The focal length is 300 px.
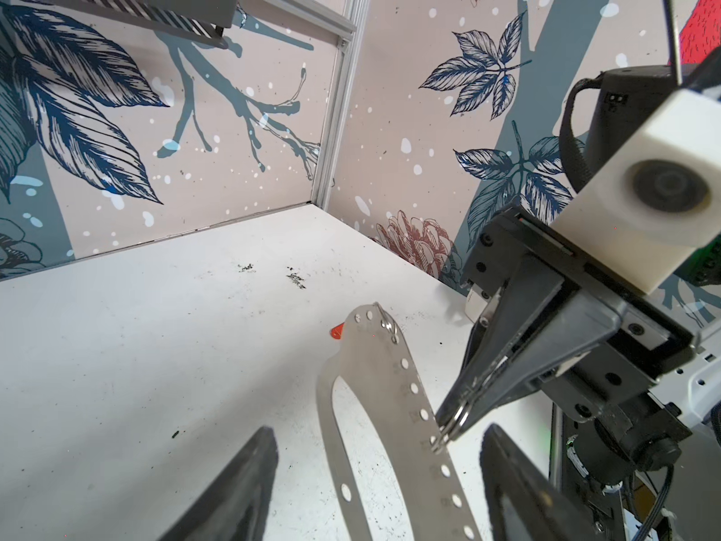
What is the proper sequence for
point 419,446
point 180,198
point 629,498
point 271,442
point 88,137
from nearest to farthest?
point 271,442 → point 419,446 → point 629,498 → point 88,137 → point 180,198

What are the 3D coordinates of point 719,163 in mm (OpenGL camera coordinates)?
(93, 26, -73)

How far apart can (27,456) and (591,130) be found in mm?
511

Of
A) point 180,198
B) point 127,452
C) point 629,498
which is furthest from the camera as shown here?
point 180,198

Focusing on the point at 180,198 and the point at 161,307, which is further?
the point at 180,198

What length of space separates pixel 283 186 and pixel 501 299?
30.52 inches

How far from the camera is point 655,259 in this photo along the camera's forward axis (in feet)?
0.388

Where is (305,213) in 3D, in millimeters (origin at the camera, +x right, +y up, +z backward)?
(-148, 146, -834)

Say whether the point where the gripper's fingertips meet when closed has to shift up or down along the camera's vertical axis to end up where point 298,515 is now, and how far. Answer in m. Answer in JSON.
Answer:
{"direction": "down", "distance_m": 0.174}

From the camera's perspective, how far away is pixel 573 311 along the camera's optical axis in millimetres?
125

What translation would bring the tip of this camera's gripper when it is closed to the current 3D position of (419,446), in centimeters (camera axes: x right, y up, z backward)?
(1.9, -1.6, -2.5)

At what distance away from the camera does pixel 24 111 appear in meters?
0.406

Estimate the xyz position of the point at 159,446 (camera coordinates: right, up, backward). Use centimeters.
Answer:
(-20.2, -16.5, -32.2)

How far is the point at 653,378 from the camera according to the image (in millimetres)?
131

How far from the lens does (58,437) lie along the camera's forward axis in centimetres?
30.8

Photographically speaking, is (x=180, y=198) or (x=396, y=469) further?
(x=180, y=198)

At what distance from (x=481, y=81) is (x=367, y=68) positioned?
0.284m

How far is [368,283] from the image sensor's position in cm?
64.7

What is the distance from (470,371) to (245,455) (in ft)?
0.283

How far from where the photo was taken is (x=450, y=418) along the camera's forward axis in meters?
0.120

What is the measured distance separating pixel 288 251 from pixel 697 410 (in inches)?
25.64

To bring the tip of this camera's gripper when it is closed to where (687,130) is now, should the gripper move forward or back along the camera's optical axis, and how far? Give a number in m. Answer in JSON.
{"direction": "back", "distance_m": 0.019}

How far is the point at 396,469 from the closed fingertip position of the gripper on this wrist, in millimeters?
42

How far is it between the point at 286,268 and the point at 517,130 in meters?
0.533

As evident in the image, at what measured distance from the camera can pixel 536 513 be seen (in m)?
0.063

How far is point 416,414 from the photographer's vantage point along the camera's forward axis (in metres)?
0.122

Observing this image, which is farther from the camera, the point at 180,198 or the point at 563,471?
the point at 180,198
